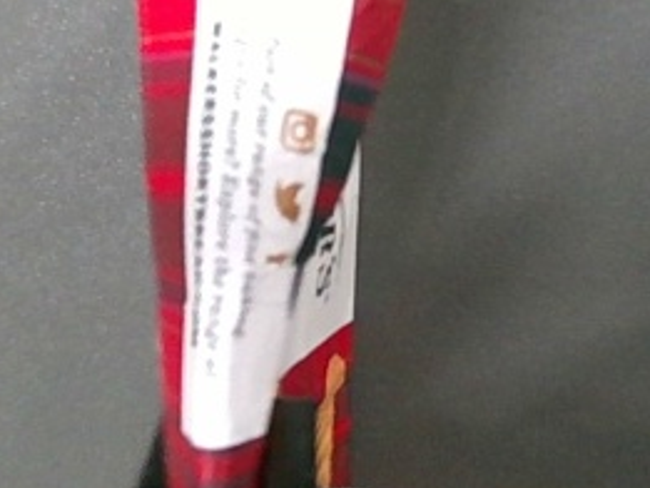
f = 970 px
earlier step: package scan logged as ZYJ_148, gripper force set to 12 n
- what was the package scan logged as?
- the package scan was logged as ZYJ_148.
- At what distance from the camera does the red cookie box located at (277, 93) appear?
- 106 mm.
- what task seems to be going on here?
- it looks like a packaged item is being viewed up close, maybe to handle or inspect it, though the exact task isn't clear.
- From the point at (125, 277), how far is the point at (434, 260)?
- 70 mm.
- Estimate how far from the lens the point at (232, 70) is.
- 105 mm.
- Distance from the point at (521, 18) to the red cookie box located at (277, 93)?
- 123 mm.
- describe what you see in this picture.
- a blurry close-up of red tartan packaging with a white label showing sideways text and brown social media icons, against a plain dark grey background.
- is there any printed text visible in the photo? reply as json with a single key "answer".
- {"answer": "yes"}
